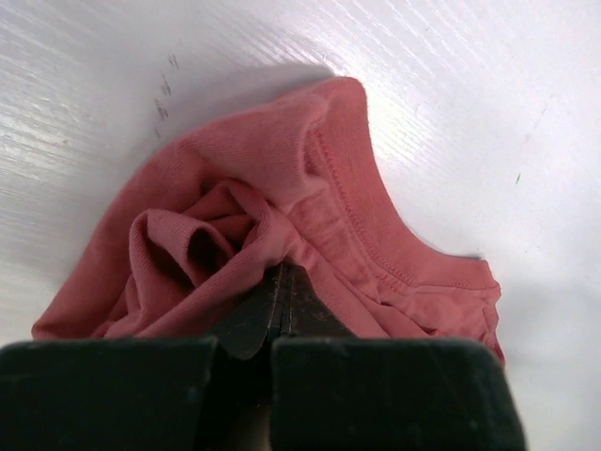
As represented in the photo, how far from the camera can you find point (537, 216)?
0.221 m

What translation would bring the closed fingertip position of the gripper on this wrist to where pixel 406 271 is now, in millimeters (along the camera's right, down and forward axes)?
(59, 5, 41)

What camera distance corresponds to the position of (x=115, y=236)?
12.7cm

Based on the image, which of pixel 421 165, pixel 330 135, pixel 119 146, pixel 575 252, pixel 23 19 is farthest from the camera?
pixel 575 252

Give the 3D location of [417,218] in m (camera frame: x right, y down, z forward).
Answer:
(0.057, -0.006, 0.184)

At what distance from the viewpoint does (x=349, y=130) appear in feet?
0.469

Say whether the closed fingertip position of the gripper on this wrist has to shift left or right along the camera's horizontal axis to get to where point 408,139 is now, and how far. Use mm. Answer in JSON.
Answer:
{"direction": "right", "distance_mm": 51}

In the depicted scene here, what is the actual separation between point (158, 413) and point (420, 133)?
15.4 centimetres

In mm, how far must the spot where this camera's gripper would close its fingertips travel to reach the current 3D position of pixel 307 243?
14

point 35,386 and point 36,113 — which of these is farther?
point 36,113

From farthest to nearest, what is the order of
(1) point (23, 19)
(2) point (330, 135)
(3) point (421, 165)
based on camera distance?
(3) point (421, 165) → (2) point (330, 135) → (1) point (23, 19)

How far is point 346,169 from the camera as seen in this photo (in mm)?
150

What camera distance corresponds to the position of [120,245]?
0.423 feet

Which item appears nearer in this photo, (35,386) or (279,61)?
(35,386)

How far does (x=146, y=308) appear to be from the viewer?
0.118 meters

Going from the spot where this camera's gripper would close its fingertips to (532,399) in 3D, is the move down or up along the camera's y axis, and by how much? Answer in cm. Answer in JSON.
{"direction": "down", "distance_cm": 15.8}

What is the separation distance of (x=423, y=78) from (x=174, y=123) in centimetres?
9.8

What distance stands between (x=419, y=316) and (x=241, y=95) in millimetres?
158

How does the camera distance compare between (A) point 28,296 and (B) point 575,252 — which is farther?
(B) point 575,252

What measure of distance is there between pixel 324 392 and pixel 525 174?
0.209m

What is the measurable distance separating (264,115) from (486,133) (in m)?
0.113

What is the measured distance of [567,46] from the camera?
16.5cm

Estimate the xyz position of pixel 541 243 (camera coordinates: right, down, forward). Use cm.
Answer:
(15.6, 0.9, 23.8)

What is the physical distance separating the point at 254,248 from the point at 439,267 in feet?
0.408

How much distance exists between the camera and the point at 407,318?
0.674 feet

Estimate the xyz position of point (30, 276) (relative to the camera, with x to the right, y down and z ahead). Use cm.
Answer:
(-9.6, 1.6, 12.8)

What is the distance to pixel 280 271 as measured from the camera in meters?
0.137
